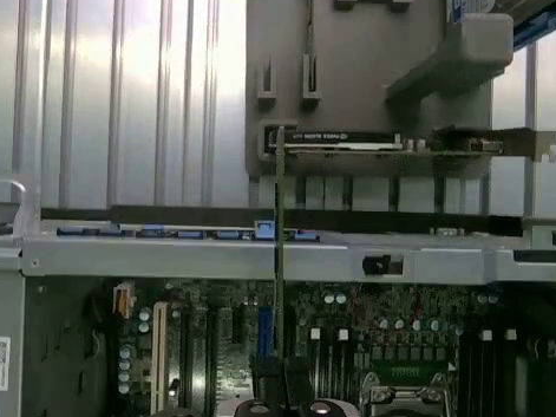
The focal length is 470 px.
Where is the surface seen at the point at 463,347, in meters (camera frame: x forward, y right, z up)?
(0.386, 0.151, -0.113)

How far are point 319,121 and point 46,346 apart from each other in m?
0.258

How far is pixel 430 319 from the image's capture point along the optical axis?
0.384m

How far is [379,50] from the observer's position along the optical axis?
1.282 feet

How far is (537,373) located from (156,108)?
36.9cm

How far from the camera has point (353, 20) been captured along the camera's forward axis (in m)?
0.388

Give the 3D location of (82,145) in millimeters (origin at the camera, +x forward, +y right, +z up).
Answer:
(380, -164, 52)

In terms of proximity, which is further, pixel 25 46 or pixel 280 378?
pixel 25 46

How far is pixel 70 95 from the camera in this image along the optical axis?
1.242 ft

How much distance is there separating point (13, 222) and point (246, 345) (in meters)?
0.200

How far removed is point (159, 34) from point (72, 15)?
0.247 ft

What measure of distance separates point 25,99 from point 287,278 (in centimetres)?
29.2

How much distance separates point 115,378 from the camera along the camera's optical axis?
14.22 inches

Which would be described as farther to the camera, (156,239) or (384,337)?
(384,337)

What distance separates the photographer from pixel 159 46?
384mm

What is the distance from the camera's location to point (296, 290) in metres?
0.377

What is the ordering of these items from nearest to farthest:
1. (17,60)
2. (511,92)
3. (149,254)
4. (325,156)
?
(149,254) < (325,156) < (17,60) < (511,92)

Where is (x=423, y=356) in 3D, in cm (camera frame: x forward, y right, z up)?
(38.1, 11.7, -11.9)

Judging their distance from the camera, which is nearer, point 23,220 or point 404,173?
point 23,220

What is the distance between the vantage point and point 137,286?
367mm

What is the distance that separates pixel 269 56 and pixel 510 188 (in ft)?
0.778

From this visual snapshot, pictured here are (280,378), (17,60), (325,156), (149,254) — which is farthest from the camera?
(17,60)

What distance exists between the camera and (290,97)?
383 mm
